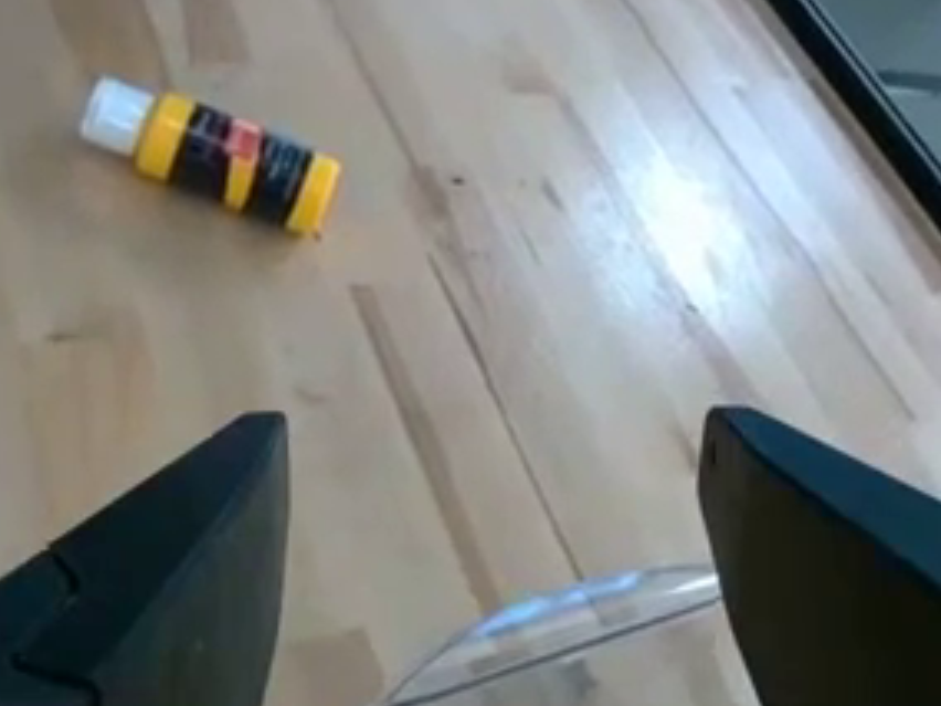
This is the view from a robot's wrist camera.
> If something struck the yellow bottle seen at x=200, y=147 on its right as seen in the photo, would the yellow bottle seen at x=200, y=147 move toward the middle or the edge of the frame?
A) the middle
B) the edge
B
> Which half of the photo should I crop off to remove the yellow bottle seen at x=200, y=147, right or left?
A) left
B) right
A
